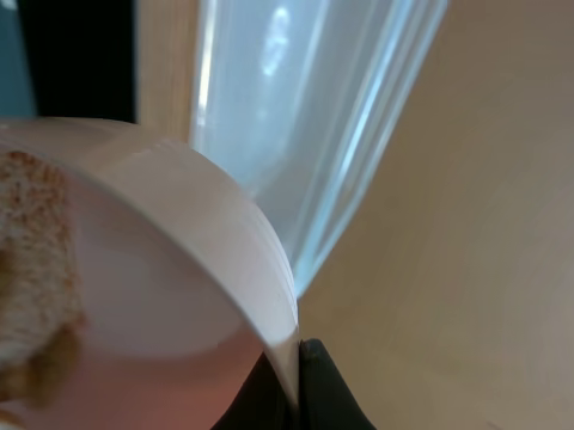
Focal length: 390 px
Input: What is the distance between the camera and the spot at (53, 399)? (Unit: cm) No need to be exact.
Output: 12
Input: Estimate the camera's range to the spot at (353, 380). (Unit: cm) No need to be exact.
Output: 95
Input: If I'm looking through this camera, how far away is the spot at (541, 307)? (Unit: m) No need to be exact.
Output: 0.61
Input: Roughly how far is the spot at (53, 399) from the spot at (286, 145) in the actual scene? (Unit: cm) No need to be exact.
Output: 34
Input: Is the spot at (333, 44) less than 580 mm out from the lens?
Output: yes
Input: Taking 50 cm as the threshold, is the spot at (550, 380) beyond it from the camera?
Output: yes
